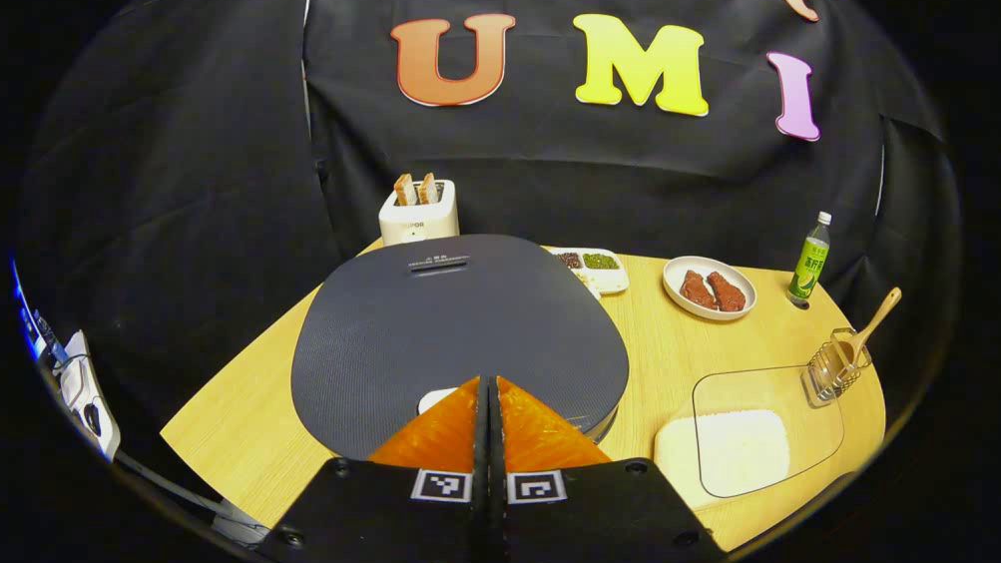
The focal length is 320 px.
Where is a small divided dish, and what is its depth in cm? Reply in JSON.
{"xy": [593, 267], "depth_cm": 58.9}
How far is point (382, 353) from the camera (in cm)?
16.5
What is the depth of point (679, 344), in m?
0.396
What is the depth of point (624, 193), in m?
0.737
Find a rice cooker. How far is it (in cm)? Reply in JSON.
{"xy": [453, 329], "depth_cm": 18.5}
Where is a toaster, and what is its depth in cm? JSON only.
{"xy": [418, 214], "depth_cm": 45.1}
